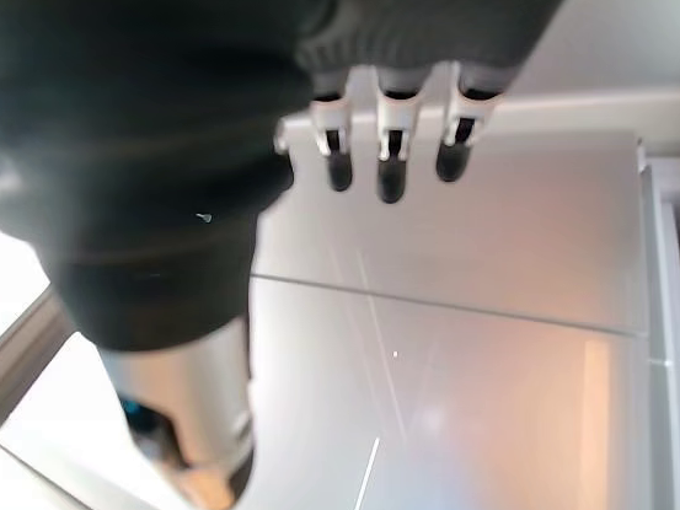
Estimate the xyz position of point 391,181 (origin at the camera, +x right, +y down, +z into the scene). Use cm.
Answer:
(2.6, -3.7, 20.0)

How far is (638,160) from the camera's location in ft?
2.363

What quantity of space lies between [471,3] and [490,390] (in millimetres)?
503

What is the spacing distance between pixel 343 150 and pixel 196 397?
128mm

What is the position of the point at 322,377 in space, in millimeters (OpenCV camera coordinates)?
(-26, 185, 570)

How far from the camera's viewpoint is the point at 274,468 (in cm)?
49.4

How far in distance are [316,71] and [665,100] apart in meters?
0.932

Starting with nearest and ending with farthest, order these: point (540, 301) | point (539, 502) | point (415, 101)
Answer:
1. point (415, 101)
2. point (539, 502)
3. point (540, 301)

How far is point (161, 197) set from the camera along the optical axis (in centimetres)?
6.3

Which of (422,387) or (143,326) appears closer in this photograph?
(143,326)

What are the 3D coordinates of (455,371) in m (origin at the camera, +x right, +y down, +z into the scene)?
(0.157, 0.160, 0.521)

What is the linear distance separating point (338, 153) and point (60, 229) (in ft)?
0.434

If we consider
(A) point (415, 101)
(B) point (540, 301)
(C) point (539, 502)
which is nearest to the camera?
(A) point (415, 101)

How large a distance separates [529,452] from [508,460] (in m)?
0.025

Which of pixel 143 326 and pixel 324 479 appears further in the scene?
pixel 324 479

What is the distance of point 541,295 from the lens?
22.54 inches

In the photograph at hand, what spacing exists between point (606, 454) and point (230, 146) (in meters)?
0.518

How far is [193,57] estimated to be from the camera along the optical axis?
2.13 inches

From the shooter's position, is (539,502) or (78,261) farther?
(539,502)

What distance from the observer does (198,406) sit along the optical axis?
8.3 cm

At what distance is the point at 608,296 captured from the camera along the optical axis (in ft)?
1.795

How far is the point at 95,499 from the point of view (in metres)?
0.570

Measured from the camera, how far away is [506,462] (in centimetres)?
42.4
